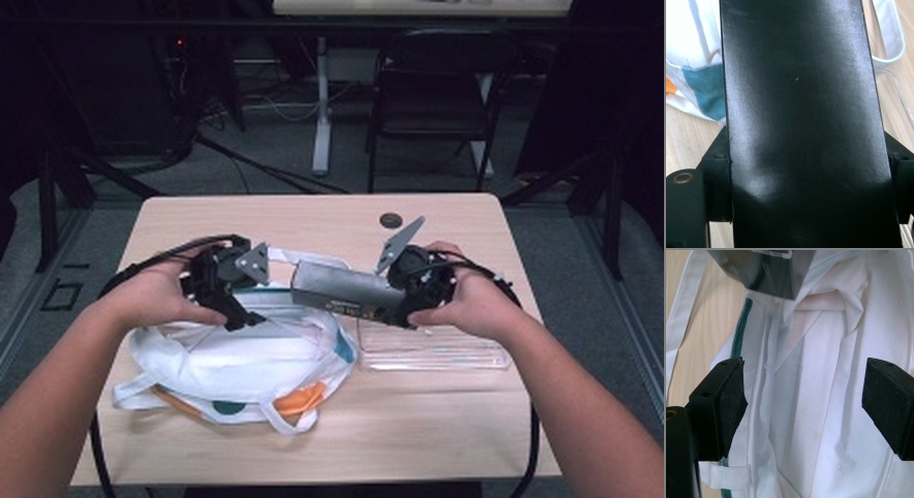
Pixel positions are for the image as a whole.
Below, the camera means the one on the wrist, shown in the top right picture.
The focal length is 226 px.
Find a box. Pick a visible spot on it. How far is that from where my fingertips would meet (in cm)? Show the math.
Where the fingertips would meet: pixel (798, 136), depth ≈ 11.2 cm
Box: pixel (801, 124), depth ≈ 7.6 cm
Forward = object depth − fingertip depth = 7.6 − 11.2 = -3.6 cm
Right of the fingertips ≈ -0.2 cm
Down from the fingertips ≈ -0.6 cm
Total distance = √(forward² + right² + down²) = √((-3.6)² + (-0.2)² + (-0.6)²) = 3.7 cm
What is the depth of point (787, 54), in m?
0.08
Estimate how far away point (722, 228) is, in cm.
22.6
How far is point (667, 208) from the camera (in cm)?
5.7
